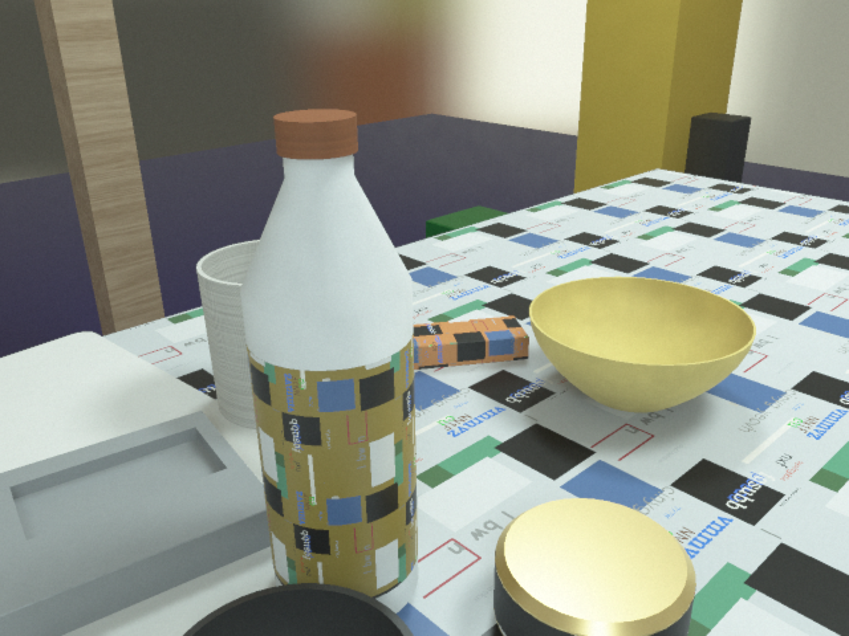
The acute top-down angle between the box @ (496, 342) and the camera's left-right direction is 10 deg.
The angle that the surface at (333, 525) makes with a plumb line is 0 deg.
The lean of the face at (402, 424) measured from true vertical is 0 deg.
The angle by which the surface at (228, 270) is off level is 89 deg.
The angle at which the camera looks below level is 24 deg.
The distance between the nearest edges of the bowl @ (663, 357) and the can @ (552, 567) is 10 cm.
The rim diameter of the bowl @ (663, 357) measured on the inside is 14 cm.
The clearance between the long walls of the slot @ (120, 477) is 5 cm.
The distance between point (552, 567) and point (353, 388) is 12 cm.
